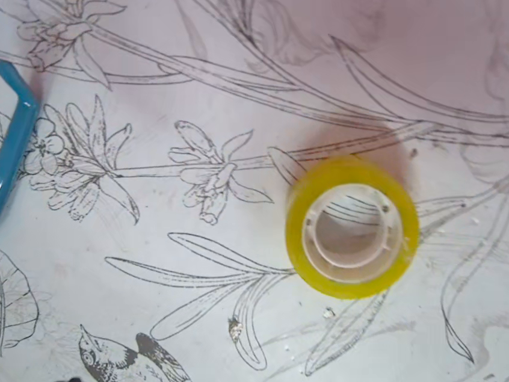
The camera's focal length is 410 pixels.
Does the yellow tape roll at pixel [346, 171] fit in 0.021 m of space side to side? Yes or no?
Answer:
no
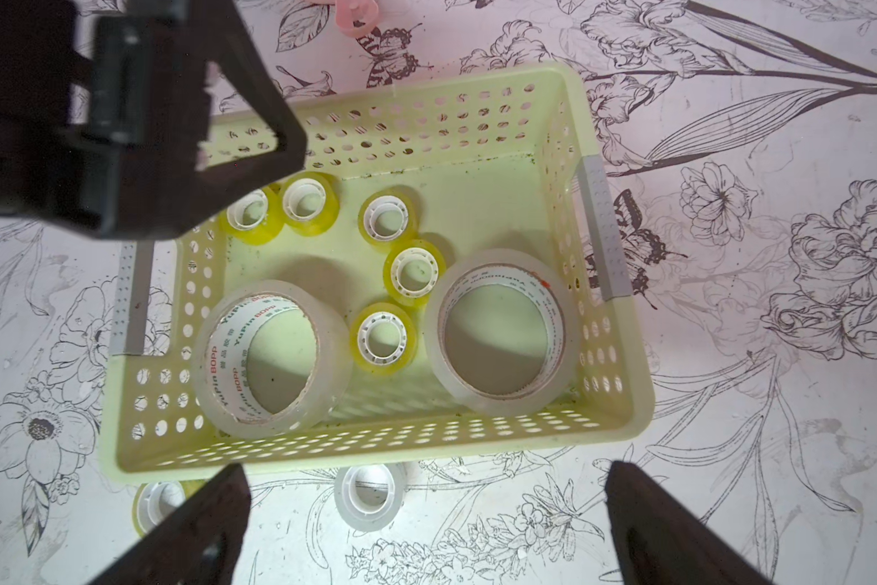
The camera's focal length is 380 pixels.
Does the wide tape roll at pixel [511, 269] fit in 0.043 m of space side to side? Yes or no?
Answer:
no
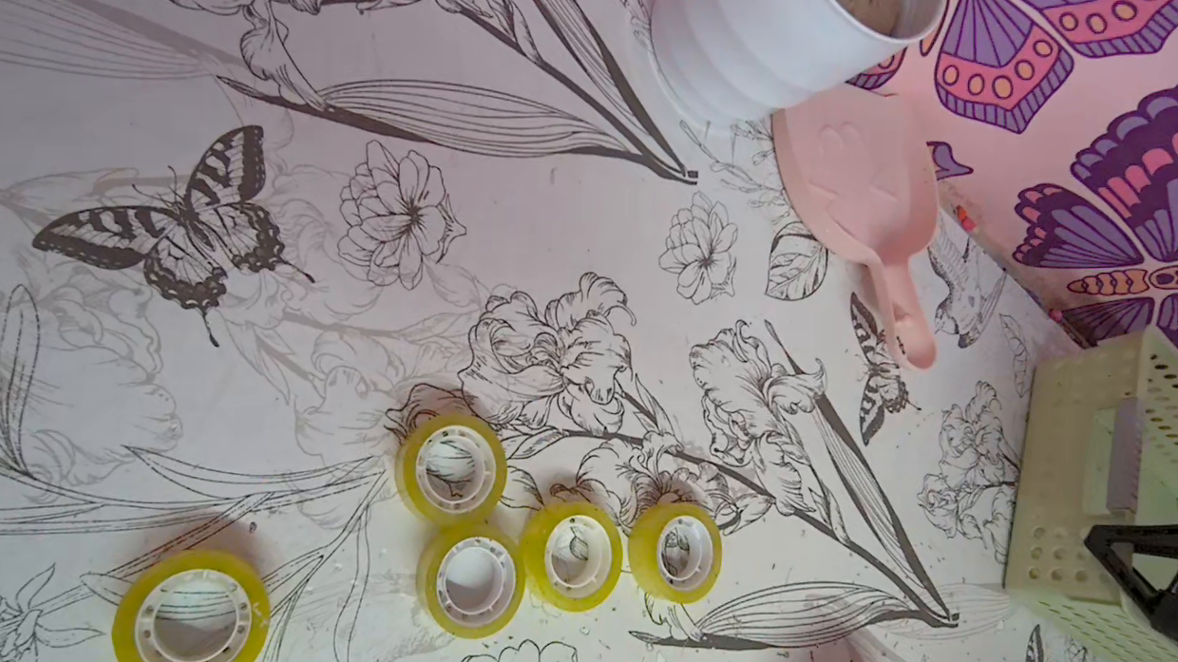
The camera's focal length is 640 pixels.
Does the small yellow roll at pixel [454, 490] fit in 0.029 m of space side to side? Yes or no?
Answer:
no
